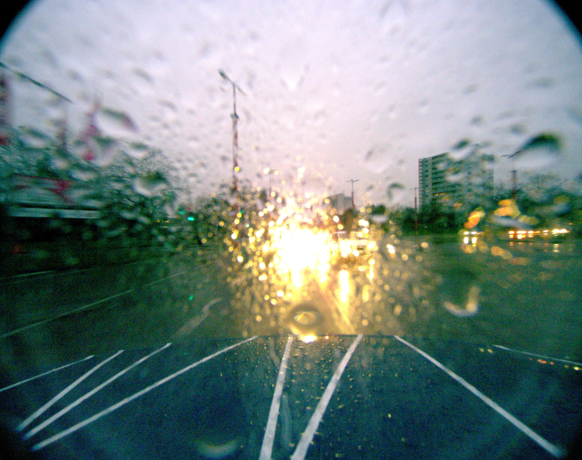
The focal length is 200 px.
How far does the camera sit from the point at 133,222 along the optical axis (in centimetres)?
3955

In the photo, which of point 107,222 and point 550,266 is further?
point 107,222

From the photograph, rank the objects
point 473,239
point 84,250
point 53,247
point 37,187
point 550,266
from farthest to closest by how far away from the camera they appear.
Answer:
point 473,239 > point 53,247 > point 84,250 > point 37,187 > point 550,266

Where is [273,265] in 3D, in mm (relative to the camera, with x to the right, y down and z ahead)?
(-957, 1650, 10242)

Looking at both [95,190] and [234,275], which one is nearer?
[234,275]

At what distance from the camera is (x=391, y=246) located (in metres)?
19.0

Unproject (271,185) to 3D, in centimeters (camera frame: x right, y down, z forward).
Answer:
(-372, -837, 3695)

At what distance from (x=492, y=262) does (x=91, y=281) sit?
1665 cm

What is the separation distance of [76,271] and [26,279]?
159 cm

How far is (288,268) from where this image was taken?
900 cm

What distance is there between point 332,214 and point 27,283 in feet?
125

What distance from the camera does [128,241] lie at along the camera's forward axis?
31838mm

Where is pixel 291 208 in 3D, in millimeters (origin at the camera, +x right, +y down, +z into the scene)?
(-110, -4107, 36275)

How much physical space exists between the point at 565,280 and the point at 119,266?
17561 mm

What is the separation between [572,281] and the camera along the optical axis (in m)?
5.96

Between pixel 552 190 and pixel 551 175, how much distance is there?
3080mm

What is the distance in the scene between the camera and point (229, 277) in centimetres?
772

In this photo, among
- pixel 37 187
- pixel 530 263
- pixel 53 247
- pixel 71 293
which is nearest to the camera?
pixel 71 293

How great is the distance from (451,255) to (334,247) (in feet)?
23.0

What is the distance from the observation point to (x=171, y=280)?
7.28 meters

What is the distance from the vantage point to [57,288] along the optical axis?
6.47m

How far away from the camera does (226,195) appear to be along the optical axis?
5121 cm

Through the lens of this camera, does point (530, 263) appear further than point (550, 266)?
Yes
